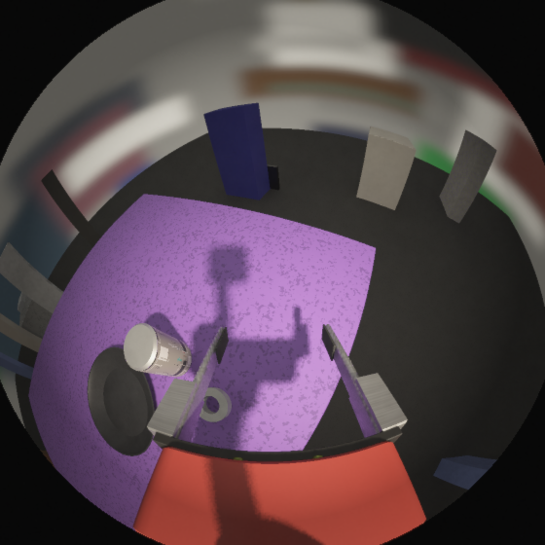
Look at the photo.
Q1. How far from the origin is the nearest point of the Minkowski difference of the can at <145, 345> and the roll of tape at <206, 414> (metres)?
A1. 0.046 m

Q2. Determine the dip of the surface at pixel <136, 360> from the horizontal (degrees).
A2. 0 deg

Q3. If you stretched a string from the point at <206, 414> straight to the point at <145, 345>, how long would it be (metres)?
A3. 0.146 m

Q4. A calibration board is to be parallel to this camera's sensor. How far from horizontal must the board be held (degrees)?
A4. 33 deg

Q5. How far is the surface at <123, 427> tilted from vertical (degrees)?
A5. 88 deg

